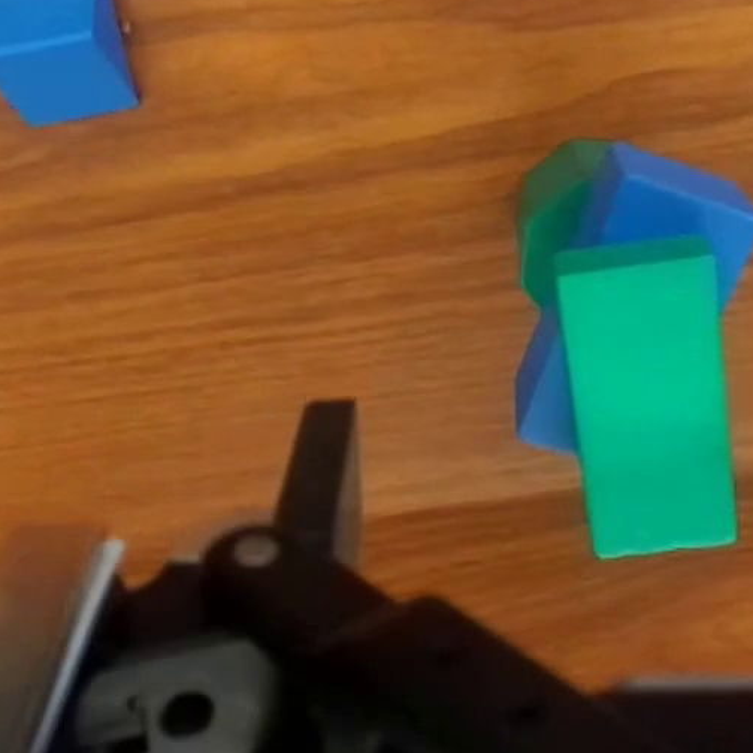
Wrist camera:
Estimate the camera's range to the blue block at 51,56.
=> 0.253 m
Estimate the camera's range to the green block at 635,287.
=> 0.201 m
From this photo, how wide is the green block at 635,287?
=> 0.028 m
